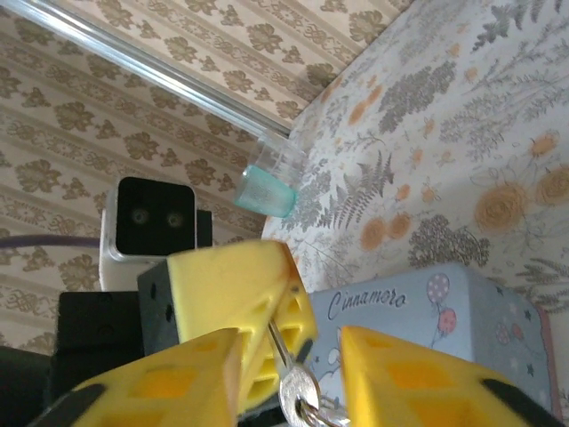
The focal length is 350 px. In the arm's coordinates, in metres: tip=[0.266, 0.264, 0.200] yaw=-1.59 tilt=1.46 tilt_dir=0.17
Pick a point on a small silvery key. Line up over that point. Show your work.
Small silvery key: at (298, 388)
Going straight down, the gripper lands: right of the picture
Error right in the picture ≈ -0.026 m
Error up in the picture ≈ 0.004 m
Picture right, in the arm's axes = (cos(yaw), sin(yaw)) = (cos(-1.59), sin(-1.59)) = (-0.019, -1.000)
Picture up, in the arm's axes = (-sin(yaw), cos(yaw)) = (1.000, -0.019)
Move = error right × picture right + error up × picture up = -0.026 × (-0.019, -1.000) + 0.004 × (1.000, -0.019) = (0.004, 0.026) m
Target = tip + move = (0.266, 0.264) + (0.004, 0.026) = (0.270, 0.290) m
Length of the move = √(0.004² + 0.026²) = 0.026 m
Lined up before the move (within 0.02 m)? 0.026 ≥ 0.02, so no
